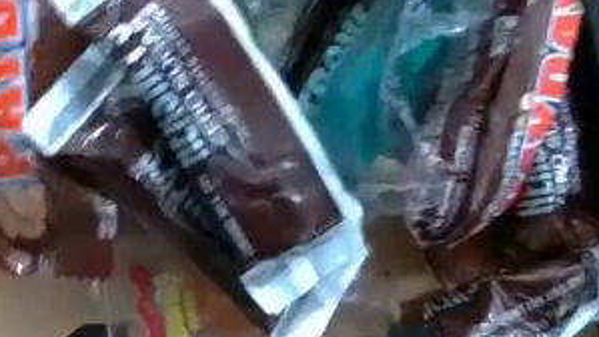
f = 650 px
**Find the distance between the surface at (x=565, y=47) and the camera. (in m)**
0.160

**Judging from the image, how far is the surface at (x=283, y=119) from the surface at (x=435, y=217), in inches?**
1.7

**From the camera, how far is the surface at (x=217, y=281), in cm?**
13.8

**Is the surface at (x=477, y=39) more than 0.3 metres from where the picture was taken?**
no

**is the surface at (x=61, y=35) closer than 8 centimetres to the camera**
no

